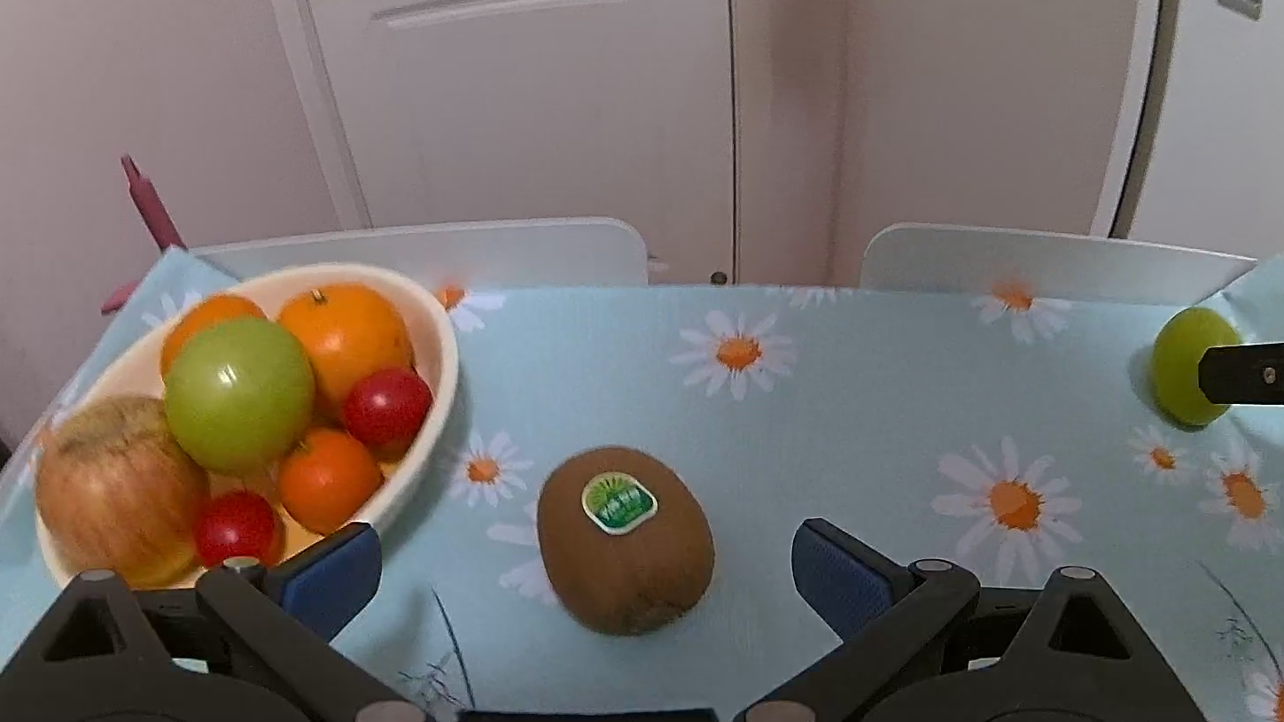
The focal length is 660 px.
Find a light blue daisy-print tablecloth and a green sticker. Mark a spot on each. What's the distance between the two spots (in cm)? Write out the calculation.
Light blue daisy-print tablecloth: at (861, 385), depth ≈ 26.0 cm
Green sticker: at (620, 503), depth ≈ 18.6 cm
Offset across the image ≈ 11.0 cm
Depth offset = 26.0 - 18.6 = 7.4 cm
Straight-line distance = √(offset across the image² + depth offset²) = √(11.0² + 7.4²) = 13.3 cm
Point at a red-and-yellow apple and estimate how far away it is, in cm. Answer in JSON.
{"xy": [117, 492], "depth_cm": 17.5}
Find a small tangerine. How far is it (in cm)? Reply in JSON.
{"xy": [330, 478], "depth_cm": 21.2}
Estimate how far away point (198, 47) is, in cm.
85.6
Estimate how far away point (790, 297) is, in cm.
30.3
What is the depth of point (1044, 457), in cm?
21.8
